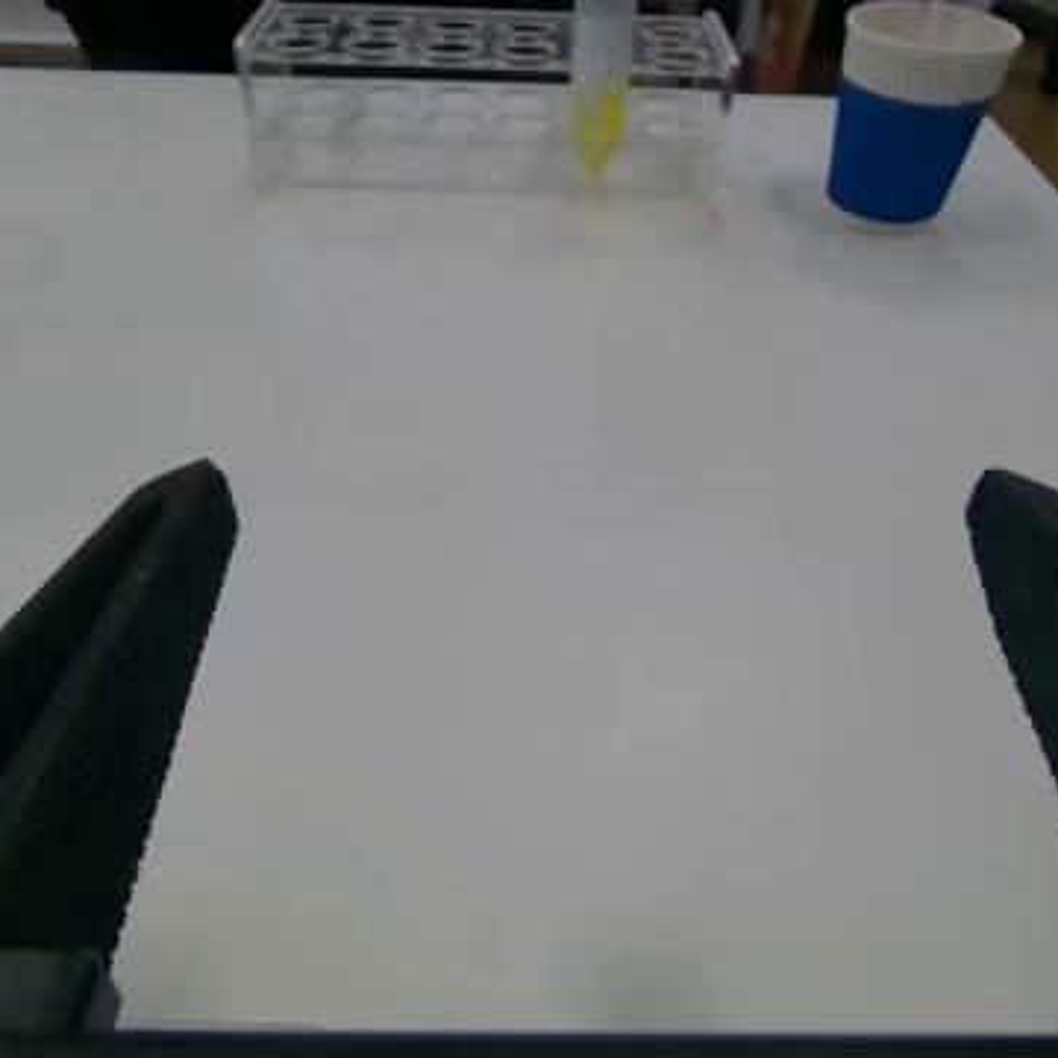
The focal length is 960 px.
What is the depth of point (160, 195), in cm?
49.1
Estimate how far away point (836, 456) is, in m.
0.354
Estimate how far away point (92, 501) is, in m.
0.325
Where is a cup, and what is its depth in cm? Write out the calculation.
Position in the image: (927, 48)
Endpoints: (840, 105), (980, 121)
Span in the image = √((980 - 840)² + (121 - 105)²) = 141 px
Real span ≈ 6.4 cm
Distance from the camera = focal length × real span / span in the image = 960 × 6.4 / 141 = 43.6 cm
